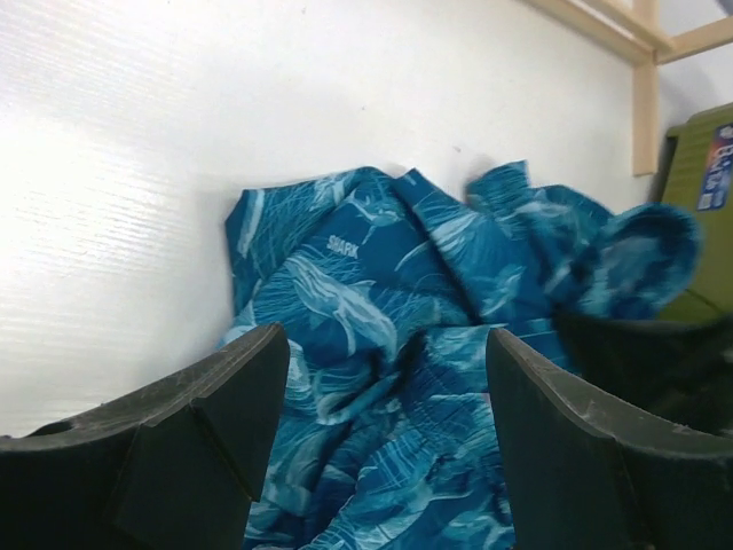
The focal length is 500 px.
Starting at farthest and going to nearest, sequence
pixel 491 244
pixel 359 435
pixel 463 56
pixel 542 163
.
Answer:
pixel 542 163, pixel 463 56, pixel 491 244, pixel 359 435

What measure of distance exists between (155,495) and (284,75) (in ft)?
0.93

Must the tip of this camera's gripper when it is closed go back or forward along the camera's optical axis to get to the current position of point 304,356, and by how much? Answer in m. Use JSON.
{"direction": "forward", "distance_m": 0.120}

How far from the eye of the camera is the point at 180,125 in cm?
27.5

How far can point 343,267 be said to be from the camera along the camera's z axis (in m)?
0.29

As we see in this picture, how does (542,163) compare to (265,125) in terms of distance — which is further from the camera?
(542,163)

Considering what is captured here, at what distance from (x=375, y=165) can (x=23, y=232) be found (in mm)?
205

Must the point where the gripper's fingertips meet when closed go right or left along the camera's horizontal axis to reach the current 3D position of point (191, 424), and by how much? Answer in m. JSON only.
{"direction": "left", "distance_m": 0.036}

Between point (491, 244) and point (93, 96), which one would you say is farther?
point (491, 244)

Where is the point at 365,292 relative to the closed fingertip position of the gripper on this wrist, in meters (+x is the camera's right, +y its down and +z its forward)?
(-0.006, -0.008, 0.148)

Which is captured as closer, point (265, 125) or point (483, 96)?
point (265, 125)

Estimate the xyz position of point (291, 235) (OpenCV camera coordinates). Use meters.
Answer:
(-0.042, -0.022, 0.288)

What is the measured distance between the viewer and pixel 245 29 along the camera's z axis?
0.970ft

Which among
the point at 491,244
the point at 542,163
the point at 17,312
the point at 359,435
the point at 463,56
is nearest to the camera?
the point at 17,312

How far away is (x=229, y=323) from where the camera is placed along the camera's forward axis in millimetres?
288

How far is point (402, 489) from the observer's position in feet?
0.92

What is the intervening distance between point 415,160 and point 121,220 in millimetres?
202

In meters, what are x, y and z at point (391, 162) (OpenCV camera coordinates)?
(0.018, -0.080, 0.355)

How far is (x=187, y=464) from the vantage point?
3.35 inches

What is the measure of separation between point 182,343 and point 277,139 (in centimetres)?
13.1

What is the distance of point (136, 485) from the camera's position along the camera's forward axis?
0.07 m

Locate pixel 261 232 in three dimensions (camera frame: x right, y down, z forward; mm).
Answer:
(-57, -24, 280)

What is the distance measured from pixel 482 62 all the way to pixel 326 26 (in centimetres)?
15.0

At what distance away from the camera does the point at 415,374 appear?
0.31m

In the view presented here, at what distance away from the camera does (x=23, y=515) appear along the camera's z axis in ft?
0.18

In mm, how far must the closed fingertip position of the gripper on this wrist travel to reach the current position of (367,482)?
157

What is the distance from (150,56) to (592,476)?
28.5 centimetres
